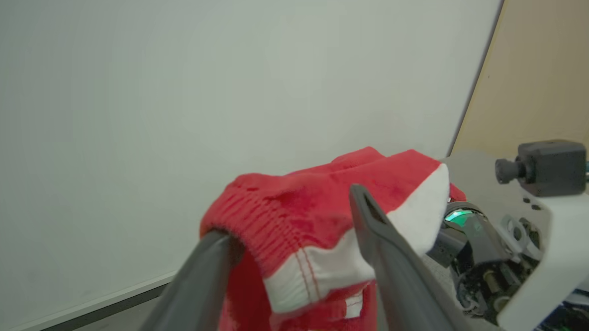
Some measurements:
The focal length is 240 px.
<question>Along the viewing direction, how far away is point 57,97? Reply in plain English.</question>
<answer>In this image, the depth of point 57,97 is roughly 41.4 cm.</answer>
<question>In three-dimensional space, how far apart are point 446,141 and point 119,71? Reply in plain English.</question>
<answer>A straight line from point 446,141 to point 119,71 would be 170.6 cm long.</answer>
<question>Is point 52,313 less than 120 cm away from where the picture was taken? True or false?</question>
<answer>true</answer>
